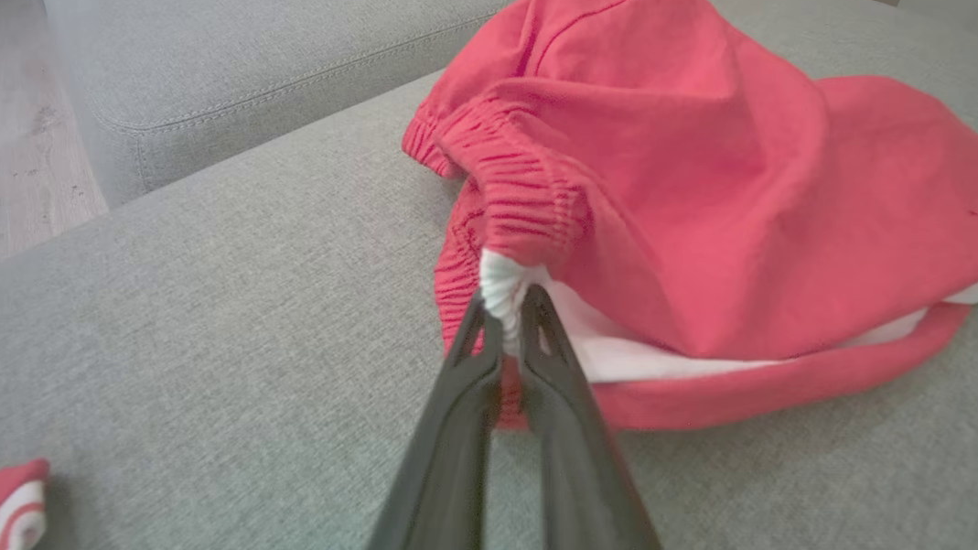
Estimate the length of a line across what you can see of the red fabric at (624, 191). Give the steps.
True size: about 19.5 cm
Edges: (426, 99), (947, 341)
Size in the image = sqrt((947 - 426)^2 + (341 - 99)^2) = 574 px
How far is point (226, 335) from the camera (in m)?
0.15
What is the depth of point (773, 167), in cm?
14.7
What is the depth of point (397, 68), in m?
0.43
